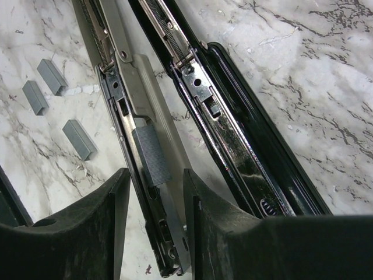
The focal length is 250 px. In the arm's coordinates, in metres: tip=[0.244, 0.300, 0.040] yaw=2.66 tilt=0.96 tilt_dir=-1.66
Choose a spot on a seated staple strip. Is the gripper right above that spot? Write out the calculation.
Seated staple strip: pixel (150, 154)
Going straight down, the gripper lands at: (157, 173)
Error right in the image ≈ -0.001 m
Error up in the image ≈ 0.011 m
Image right, in the arm's axes = (cos(yaw), sin(yaw)) = (cos(2.66), sin(2.66)) = (-0.886, 0.463)
Image up, in the arm's axes = (-sin(yaw), cos(yaw)) = (-0.463, -0.886)
Move = error right × image right + error up × image up = -0.001 × (-0.886, 0.463) + 0.011 × (-0.463, -0.886) = (-0.004, -0.010) m
Goal = tip + move = (0.244, 0.300) + (-0.004, -0.010) = (0.240, 0.290) m
Distance to move = √((-0.004)² + (-0.010)²) = 0.011 m
Lined up (within 0.02 m)? 0.011 < 0.02, so yes
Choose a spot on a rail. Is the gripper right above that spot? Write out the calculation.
Rail: pixel (119, 110)
Going straight down, the gripper lands at: (157, 173)
Error right in the image ≈ -0.028 m
Error up in the image ≈ 0.039 m
Image right, in the arm's axes = (cos(yaw), sin(yaw)) = (cos(2.66), sin(2.66)) = (-0.886, 0.463)
Image up, in the arm's axes = (-sin(yaw), cos(yaw)) = (-0.463, -0.886)
Move = error right × image right + error up × image up = -0.028 × (-0.886, 0.463) + 0.039 × (-0.463, -0.886) = (0.007, -0.048) m
Goal = tip + move = (0.244, 0.300) + (0.007, -0.048) = (0.251, 0.252) m
Distance to move = √(0.007² + (-0.048)²) = 0.049 m
Lined up (within 0.02 m)? 0.049 ≥ 0.02, so no
